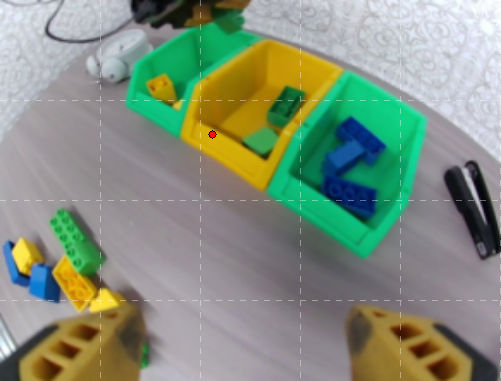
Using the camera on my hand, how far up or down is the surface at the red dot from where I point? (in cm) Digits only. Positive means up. +1.4
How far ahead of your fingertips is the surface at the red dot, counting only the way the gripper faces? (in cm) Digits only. 21.6
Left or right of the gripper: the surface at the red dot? left
